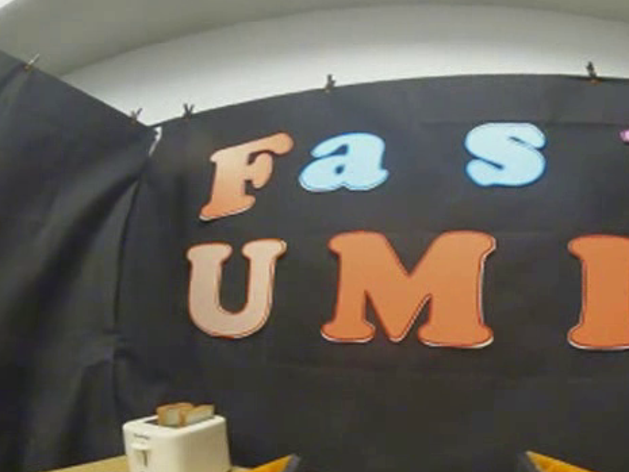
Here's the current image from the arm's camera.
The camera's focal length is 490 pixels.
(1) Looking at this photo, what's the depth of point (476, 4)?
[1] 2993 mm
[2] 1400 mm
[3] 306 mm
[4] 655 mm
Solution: 2
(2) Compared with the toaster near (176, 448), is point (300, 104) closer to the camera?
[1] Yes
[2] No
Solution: 2
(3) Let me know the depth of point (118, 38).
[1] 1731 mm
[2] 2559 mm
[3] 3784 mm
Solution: 1
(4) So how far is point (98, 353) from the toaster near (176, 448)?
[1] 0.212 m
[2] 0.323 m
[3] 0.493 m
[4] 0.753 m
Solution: 3
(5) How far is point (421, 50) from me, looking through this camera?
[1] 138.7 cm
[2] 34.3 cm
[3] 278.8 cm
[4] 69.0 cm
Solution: 1
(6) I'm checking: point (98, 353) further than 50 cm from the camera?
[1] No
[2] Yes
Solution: 2
